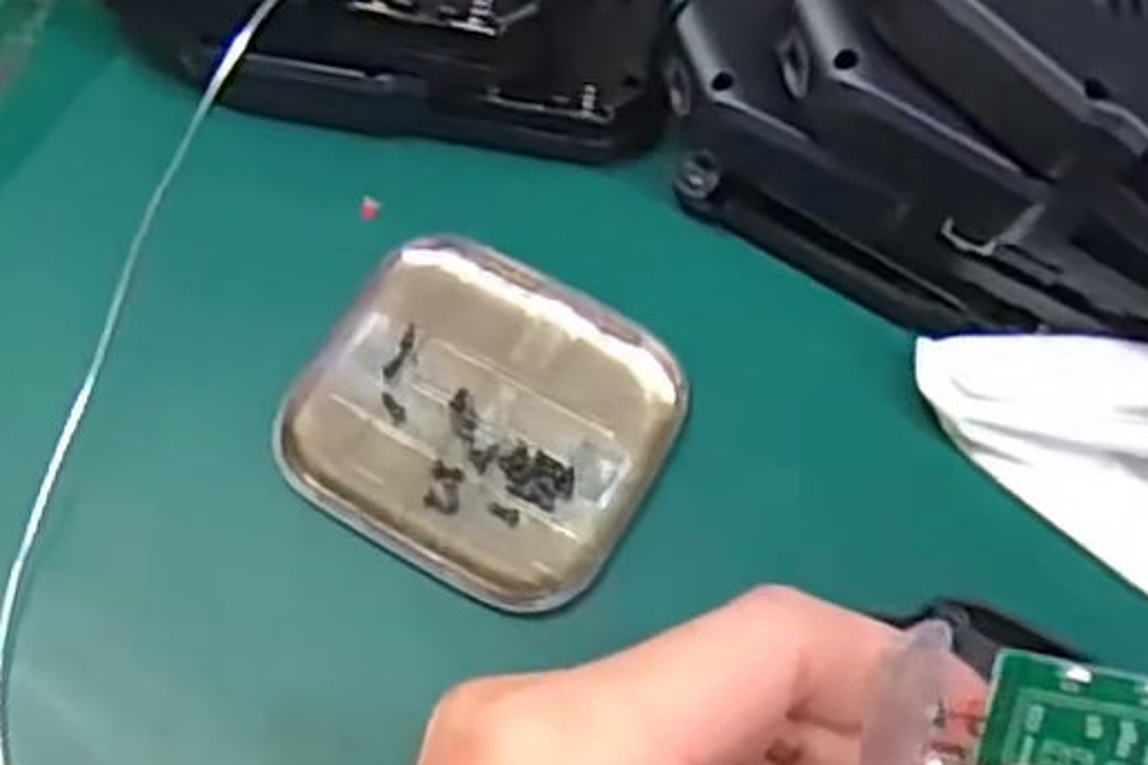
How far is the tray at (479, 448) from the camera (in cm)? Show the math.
Edges: (328, 334), (639, 512)
Physical span ≈ 7.4 cm
Span in the image = sqrt((639 - 328)^2 + (512 - 334)^2) = 358 px
Focal length ≈ 1360 px
Depth = focal length * physical span / span in the image = 1360 * 7.4 / 358 = 28.1 cm
